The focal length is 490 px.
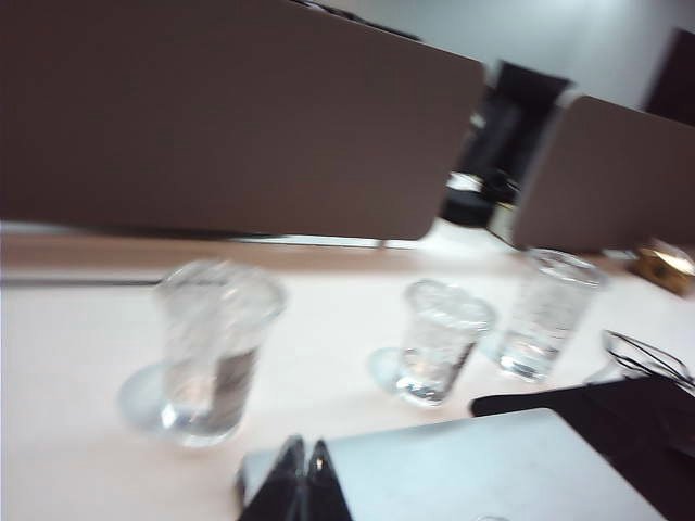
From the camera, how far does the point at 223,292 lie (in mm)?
370

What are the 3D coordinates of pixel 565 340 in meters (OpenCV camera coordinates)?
(0.246, 0.093, 0.585)

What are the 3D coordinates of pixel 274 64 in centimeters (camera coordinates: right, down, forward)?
(-10.7, -25.5, 64.0)

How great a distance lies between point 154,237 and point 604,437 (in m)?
0.63

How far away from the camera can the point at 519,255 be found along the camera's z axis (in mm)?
1093

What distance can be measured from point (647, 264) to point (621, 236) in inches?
3.38

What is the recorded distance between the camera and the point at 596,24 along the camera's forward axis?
8.409ft

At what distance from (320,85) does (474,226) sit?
0.64m

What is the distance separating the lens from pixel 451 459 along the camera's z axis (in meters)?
0.42

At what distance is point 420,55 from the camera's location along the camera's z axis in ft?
2.33

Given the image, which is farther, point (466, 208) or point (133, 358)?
point (466, 208)

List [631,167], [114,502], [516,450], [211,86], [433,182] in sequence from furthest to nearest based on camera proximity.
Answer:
[631,167]
[433,182]
[211,86]
[516,450]
[114,502]

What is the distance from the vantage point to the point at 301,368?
0.52 m

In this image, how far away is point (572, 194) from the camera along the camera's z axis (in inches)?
41.02

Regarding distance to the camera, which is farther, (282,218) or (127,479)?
(282,218)

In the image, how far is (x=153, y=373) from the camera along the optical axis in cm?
46.1

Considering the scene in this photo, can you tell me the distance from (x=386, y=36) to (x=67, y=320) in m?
0.53

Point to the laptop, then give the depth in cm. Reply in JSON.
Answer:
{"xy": [478, 468], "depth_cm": 41.5}
